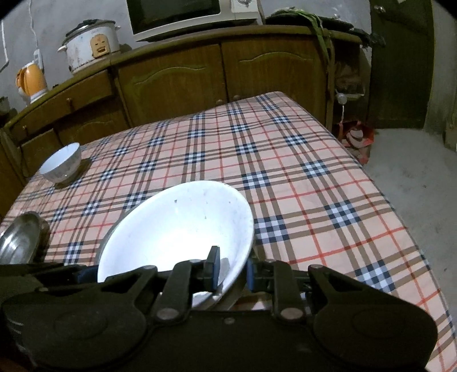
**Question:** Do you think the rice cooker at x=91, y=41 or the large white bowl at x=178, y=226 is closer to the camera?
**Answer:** the large white bowl

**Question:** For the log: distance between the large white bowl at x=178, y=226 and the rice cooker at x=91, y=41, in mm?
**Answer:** about 946mm

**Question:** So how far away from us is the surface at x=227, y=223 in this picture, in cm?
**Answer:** about 17.7cm

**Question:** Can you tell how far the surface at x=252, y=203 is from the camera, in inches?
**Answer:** about 11.4in

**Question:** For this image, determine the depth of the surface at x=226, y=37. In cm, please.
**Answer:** about 52.8cm

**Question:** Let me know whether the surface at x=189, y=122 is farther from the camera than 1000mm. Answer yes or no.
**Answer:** no

